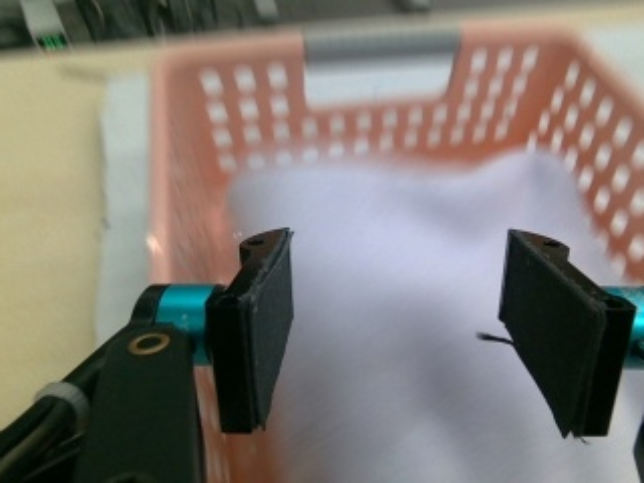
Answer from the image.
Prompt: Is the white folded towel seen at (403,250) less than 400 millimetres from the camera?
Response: Yep

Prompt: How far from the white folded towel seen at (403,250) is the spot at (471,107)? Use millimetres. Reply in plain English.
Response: Somewhere around 95 millimetres.

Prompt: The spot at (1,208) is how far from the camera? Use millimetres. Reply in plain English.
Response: The spot at (1,208) sits about 282 millimetres away.

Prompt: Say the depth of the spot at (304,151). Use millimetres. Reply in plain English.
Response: 251 millimetres or so.

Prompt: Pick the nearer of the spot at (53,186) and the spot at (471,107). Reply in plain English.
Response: The spot at (471,107) is nearer.

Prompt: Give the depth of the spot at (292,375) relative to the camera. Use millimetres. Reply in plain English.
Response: The depth is 196 millimetres.

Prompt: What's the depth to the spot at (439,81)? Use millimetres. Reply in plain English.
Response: About 333 millimetres.

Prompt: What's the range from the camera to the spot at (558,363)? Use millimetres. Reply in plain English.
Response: Its depth is about 78 millimetres.

